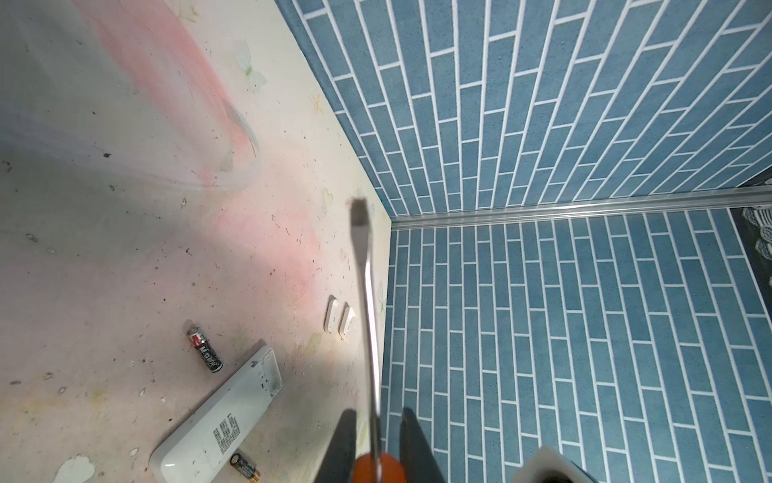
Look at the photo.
Along the gripper's pointing direction, how far is the fingertip plane from the remote control at (221, 417)?
Approx. 9.3 centimetres.
For alignment with the remote control at (221, 417), is a left correction of the hand required?
yep
